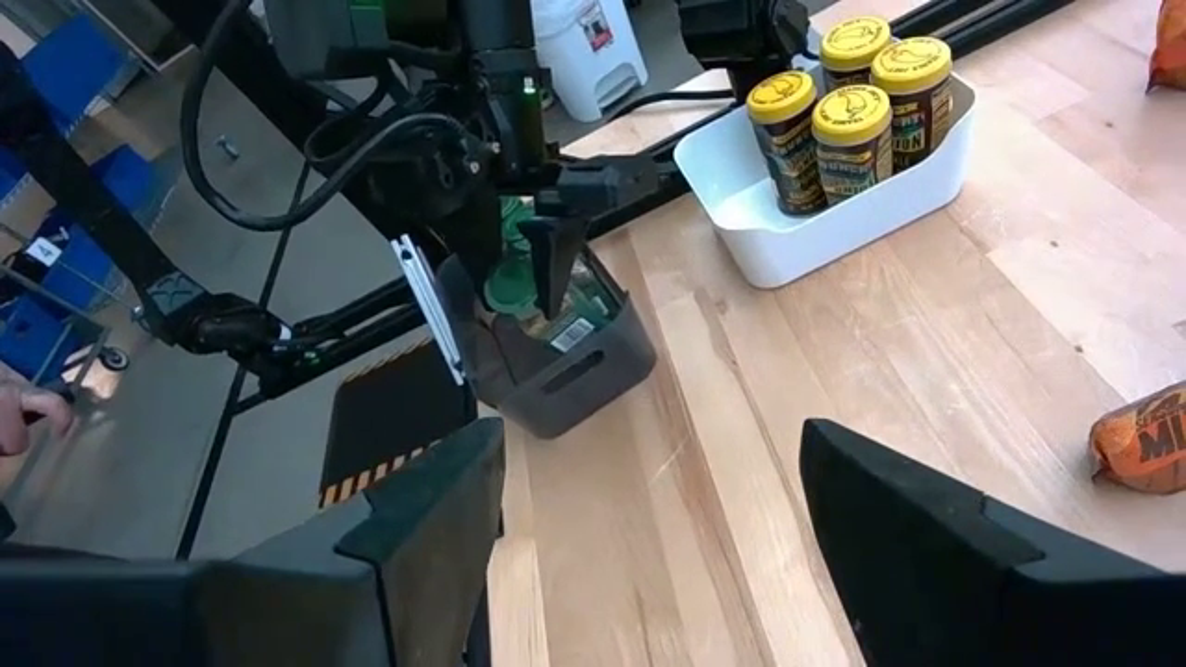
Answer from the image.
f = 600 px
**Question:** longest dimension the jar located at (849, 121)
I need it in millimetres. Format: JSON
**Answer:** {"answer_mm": 72}

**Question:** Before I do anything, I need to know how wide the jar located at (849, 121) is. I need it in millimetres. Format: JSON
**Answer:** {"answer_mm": 49}

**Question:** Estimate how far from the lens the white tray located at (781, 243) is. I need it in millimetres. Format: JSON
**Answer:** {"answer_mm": 441}

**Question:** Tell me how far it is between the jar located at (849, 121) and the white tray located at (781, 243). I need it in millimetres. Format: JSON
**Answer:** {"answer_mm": 93}

